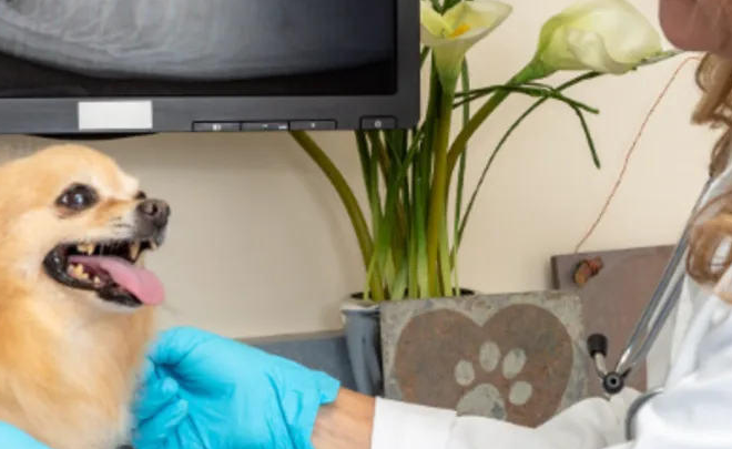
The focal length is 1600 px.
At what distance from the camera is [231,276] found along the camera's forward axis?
173 centimetres

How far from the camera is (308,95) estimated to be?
1584 millimetres

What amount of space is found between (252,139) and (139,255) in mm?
508

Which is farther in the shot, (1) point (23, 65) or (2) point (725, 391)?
(1) point (23, 65)

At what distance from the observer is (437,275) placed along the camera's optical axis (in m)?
1.73

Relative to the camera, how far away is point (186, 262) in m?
1.71

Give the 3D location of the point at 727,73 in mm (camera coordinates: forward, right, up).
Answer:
(1129, 258, 108)

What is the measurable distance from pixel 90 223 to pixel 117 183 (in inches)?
2.0

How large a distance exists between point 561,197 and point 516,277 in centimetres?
11

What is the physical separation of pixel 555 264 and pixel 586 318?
0.24 feet

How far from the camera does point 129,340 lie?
47.5 inches

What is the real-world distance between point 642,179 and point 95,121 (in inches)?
27.9

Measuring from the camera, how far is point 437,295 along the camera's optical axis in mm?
1736

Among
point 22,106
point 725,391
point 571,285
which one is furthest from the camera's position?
point 571,285

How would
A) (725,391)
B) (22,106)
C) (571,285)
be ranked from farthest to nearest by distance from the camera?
(571,285) → (22,106) → (725,391)

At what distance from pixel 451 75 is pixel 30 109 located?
1.39ft

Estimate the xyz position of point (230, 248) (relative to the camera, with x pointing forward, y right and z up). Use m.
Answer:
(1.73, -0.15, -0.03)

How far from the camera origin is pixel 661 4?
3.28ft

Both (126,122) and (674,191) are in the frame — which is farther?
(674,191)

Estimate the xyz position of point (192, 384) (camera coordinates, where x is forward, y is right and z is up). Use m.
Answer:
(1.34, -0.14, -0.13)

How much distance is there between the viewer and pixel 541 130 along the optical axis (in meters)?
1.87

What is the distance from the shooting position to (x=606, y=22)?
1.58 m

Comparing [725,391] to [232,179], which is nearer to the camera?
[725,391]
